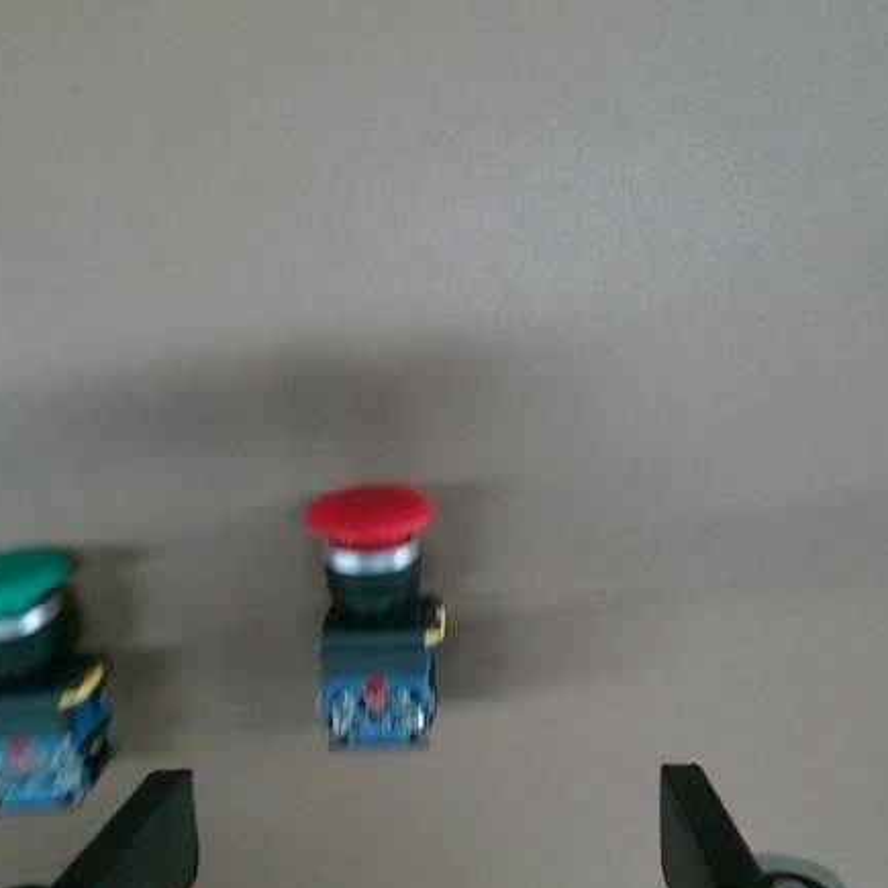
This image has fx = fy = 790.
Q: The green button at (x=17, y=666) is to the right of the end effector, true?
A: nope
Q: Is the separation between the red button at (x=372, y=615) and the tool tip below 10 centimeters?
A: yep
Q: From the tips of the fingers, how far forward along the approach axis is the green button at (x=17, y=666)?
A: roughly 8.0 centimeters
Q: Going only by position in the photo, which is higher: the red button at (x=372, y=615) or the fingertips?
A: the red button at (x=372, y=615)
